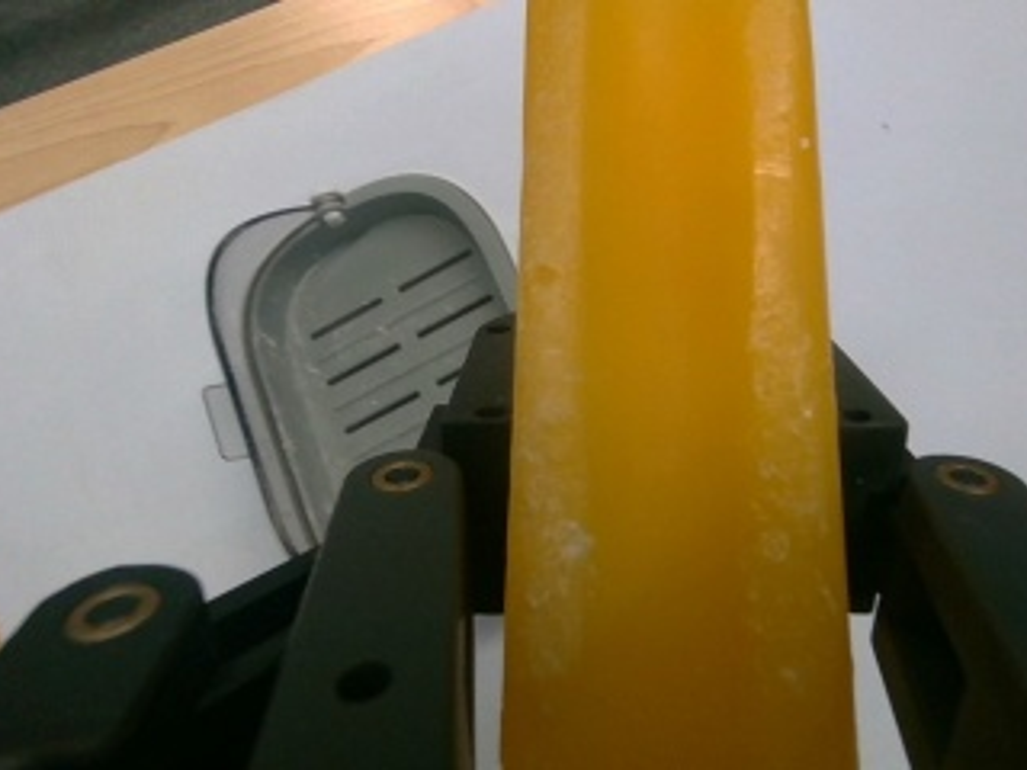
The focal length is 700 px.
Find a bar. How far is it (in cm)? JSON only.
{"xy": [675, 386], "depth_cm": 7.4}
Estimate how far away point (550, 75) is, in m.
0.082
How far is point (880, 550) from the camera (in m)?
0.083
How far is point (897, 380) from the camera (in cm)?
25.0
